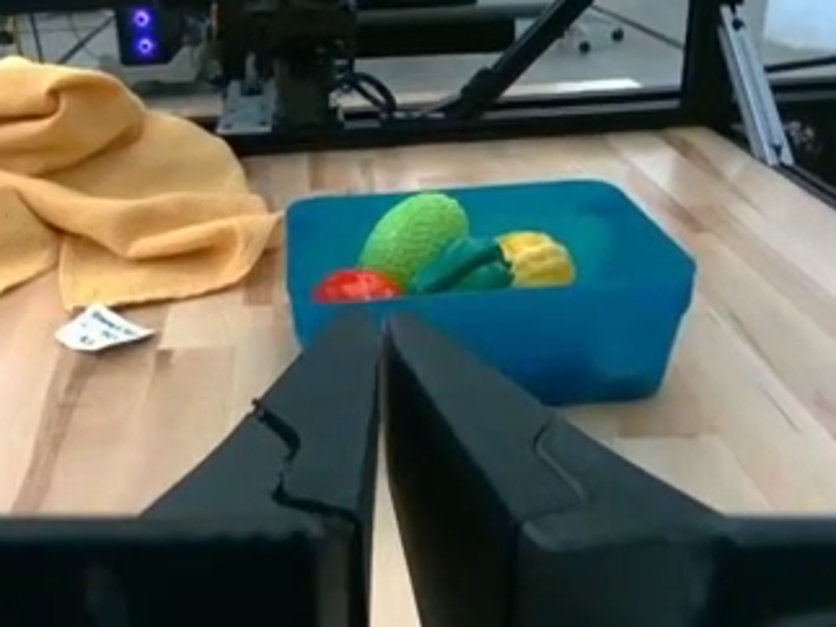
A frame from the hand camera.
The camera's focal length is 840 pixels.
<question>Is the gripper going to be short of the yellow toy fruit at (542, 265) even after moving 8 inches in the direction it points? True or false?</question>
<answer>True.</answer>
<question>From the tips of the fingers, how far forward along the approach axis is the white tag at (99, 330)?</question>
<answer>14 inches.</answer>
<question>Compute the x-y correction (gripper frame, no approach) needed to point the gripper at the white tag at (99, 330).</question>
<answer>Left: 5 inches, then down: 7 inches.</answer>
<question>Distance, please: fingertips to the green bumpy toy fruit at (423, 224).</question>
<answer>14 inches.</answer>
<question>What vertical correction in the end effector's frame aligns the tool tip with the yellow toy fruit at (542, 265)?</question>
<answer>Down: 5 inches.</answer>
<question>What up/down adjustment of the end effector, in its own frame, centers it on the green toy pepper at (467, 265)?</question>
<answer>Down: 5 inches.</answer>
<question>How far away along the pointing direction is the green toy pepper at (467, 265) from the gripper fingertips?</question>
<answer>12 inches.</answer>
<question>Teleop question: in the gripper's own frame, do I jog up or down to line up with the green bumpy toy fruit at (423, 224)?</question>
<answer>Down.</answer>
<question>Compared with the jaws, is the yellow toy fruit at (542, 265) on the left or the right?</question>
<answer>Right.</answer>
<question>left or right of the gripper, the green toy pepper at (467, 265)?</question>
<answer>Right.</answer>
